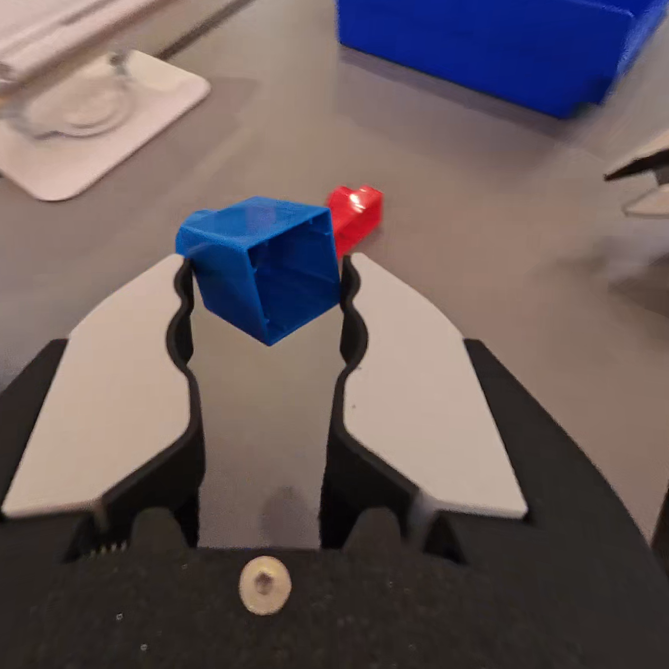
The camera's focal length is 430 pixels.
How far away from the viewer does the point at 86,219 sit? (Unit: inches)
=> 13.8 in from the camera.
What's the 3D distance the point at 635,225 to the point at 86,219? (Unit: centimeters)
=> Best guess: 46.1 cm.
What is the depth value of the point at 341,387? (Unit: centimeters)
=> 8.3 cm from the camera.
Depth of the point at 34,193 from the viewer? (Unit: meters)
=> Depth: 0.356 m.
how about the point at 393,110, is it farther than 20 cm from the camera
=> Yes.
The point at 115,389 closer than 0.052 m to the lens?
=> No.
